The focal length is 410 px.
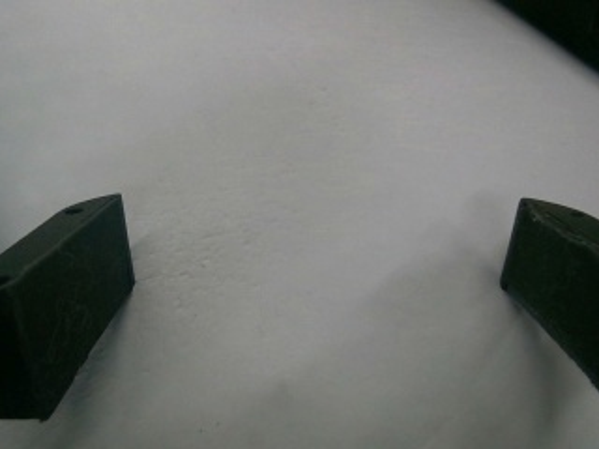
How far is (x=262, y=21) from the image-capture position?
135 mm

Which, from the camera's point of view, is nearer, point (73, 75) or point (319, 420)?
point (319, 420)

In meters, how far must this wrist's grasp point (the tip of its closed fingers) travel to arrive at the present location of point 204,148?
0.044

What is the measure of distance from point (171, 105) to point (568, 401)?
0.126 m

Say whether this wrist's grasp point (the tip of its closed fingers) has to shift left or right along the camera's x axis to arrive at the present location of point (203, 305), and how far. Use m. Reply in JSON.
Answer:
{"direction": "left", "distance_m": 0.031}

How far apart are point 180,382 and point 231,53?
0.098 metres

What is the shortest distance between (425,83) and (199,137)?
7.2 cm

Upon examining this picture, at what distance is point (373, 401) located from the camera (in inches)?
3.48

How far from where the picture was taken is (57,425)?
0.083 m

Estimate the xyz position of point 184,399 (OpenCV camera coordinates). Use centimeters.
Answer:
(-2.5, 3.8, 8.6)

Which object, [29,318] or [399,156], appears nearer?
[29,318]

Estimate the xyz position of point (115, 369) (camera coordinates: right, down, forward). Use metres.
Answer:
(-0.041, 0.032, 0.088)

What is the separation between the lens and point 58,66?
123mm

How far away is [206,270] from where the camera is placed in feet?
0.324

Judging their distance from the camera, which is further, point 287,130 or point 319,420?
point 287,130

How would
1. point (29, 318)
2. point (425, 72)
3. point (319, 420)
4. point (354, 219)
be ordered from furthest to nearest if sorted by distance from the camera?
1. point (425, 72)
2. point (354, 219)
3. point (319, 420)
4. point (29, 318)

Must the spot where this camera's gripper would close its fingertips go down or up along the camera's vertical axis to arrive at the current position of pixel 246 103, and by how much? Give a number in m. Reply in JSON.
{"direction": "up", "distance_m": 0.043}

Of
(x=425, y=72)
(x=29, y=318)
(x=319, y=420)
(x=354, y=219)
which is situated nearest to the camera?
(x=29, y=318)

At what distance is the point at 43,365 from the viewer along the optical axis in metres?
0.060

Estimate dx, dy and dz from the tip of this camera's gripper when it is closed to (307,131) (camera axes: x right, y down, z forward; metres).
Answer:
(-0.006, -0.033, 0.005)

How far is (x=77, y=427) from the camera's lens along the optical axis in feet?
0.273

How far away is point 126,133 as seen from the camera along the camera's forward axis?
114 mm

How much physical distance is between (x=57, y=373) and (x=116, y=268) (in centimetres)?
2.4

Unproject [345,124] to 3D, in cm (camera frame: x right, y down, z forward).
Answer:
(1.3, -2.9, 12.0)

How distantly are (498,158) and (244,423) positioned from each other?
3.85 inches

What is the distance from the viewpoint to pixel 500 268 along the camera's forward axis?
0.339 feet

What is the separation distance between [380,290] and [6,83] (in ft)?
0.412
